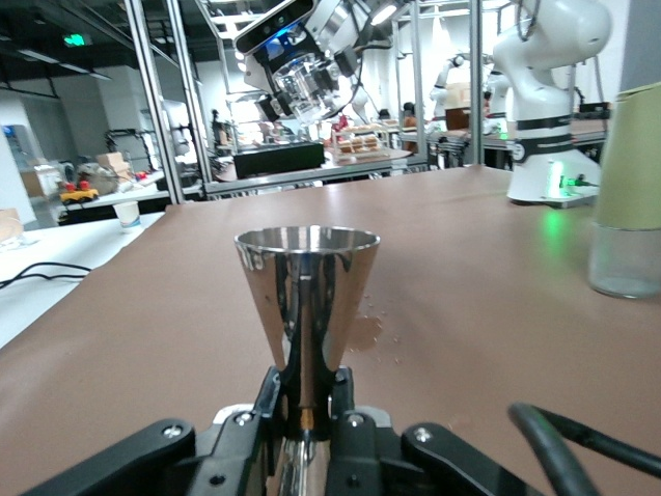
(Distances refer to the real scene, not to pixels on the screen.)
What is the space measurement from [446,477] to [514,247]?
25.37 inches

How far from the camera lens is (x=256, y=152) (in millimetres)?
2094

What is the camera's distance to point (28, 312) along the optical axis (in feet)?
2.184

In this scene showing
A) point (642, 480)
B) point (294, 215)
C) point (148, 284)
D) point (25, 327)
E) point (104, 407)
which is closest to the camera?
point (642, 480)

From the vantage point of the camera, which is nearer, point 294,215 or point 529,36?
point 529,36

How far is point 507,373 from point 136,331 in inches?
18.14

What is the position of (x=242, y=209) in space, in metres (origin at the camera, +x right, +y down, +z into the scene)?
(-0.281, -0.124, 1.286)

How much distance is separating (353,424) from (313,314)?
0.034 meters

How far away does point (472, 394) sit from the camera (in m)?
0.343

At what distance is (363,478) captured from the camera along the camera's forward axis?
0.087m

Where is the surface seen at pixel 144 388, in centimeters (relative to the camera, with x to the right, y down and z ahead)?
(-19.1, 14.5, 41.1)

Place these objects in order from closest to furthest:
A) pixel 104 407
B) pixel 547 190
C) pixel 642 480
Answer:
pixel 642 480, pixel 104 407, pixel 547 190

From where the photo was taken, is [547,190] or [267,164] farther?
[267,164]

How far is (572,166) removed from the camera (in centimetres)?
88.2

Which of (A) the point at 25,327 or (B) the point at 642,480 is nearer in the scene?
(B) the point at 642,480

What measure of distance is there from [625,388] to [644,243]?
0.200m

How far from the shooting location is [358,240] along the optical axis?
145 mm

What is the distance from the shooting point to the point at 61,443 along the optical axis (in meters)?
0.347

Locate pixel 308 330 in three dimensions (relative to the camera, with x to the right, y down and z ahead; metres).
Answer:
(-0.007, 0.025, 0.122)

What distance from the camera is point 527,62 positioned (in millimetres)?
811

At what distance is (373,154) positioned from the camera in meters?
2.301

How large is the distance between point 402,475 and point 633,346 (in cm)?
38.5

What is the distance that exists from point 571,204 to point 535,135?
0.169 meters
